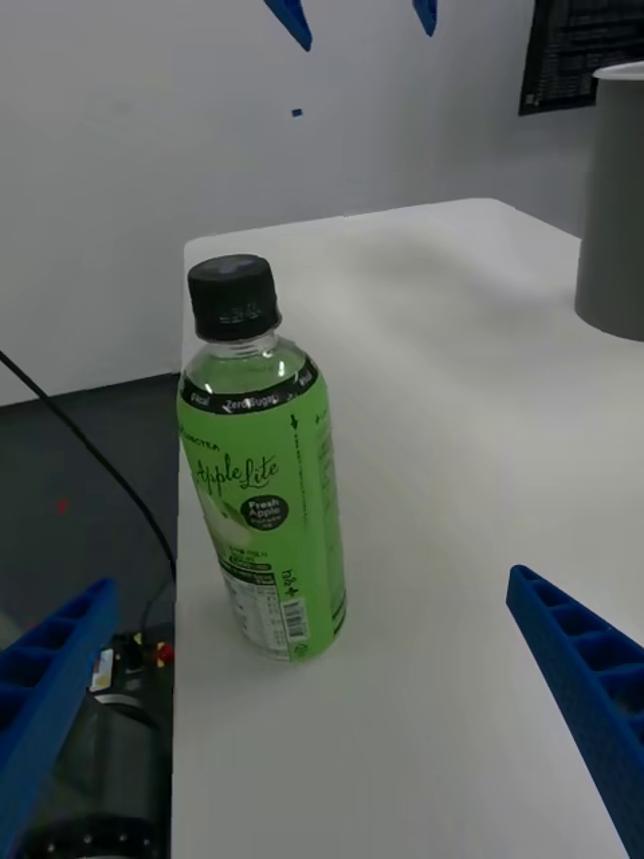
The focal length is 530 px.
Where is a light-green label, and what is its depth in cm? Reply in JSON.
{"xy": [264, 485], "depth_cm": 20.4}
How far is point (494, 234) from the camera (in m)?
0.847
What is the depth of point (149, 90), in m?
1.483
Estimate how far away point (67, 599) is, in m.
1.233
